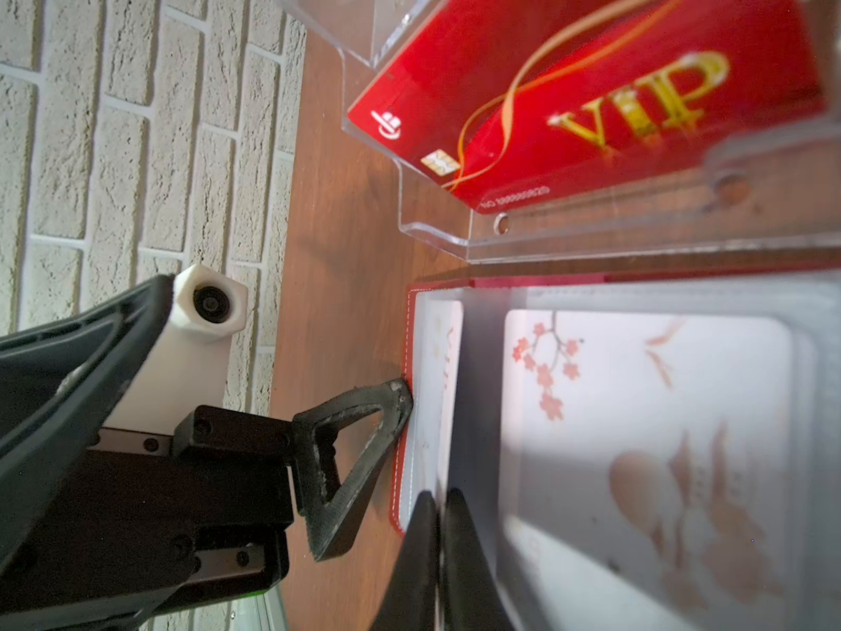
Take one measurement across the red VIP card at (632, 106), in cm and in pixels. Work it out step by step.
Physical size ≈ 9.1 cm
Edge pixels: (351, 106), (824, 106)
Apparent size = 824 - 351 = 473 px
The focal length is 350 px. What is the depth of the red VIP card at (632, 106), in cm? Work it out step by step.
Distance = focal length * physical size / apparent size = 350 * 9.1 / 473 = 6.7 cm
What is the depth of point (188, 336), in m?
0.182
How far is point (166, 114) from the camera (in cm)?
44.0
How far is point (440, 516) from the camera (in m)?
0.084
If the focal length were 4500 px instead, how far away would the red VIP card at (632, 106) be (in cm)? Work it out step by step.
Distance = focal length * physical size / apparent size = 4500 * 9.1 / 473 = 86.6 cm
